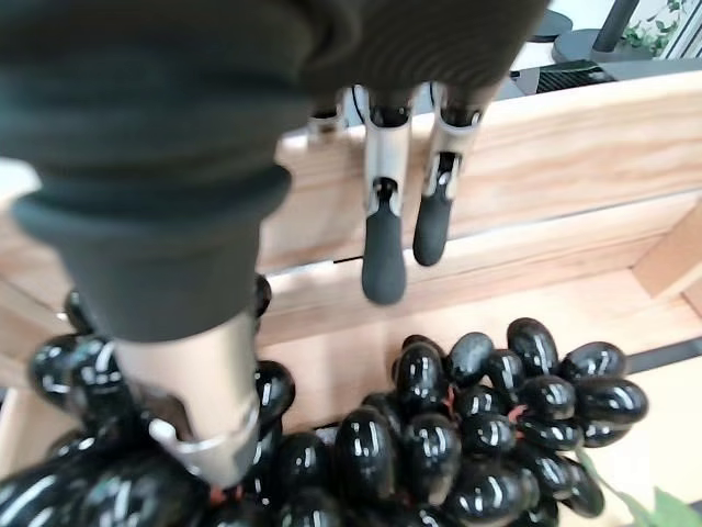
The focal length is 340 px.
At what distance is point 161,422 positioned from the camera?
0.240 feet

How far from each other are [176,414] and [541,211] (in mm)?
176

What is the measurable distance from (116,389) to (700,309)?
323 mm

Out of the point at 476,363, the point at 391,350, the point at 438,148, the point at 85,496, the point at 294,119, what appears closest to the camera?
the point at 294,119

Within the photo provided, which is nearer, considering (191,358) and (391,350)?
(191,358)

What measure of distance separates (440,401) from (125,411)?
11.4cm

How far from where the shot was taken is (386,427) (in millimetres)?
114

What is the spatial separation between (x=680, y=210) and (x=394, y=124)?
19.6cm

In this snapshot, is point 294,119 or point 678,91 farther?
point 678,91

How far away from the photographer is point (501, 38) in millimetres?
64

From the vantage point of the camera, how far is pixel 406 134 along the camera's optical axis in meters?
0.110

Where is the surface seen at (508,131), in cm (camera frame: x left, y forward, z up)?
(-6.4, 12.8, 5.5)

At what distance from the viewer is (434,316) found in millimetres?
233

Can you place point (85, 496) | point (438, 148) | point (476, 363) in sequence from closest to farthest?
point (85, 496), point (438, 148), point (476, 363)

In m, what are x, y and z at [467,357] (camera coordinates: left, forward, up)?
(-0.062, 0.163, -0.036)

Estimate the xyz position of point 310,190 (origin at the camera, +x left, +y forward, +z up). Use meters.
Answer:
(0.009, 0.133, 0.035)

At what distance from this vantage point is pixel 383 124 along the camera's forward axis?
0.346 feet

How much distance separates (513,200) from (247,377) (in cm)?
14.2

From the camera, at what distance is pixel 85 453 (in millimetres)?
89

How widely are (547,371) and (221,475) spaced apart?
0.141 m

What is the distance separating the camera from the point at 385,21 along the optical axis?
53mm

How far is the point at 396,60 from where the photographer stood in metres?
0.061

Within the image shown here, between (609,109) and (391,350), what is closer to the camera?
(609,109)
